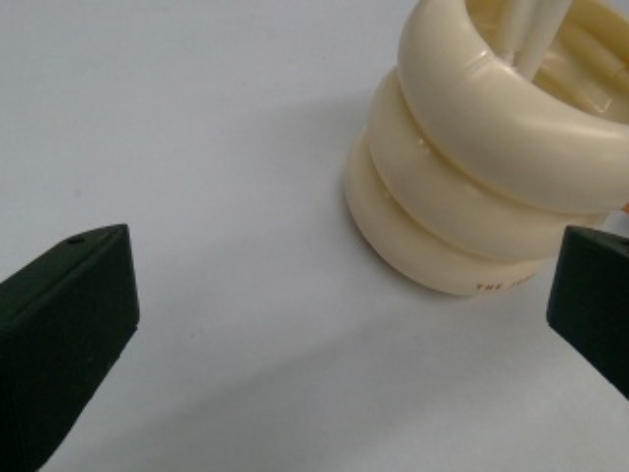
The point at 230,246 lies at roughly 179 millimetres from the camera.
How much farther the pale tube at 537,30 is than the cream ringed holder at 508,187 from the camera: 28 millimetres.
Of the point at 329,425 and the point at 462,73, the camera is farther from the point at 329,425.
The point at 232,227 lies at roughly 185 millimetres from the camera.
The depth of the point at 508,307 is 196 millimetres.
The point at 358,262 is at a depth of 190 millimetres.
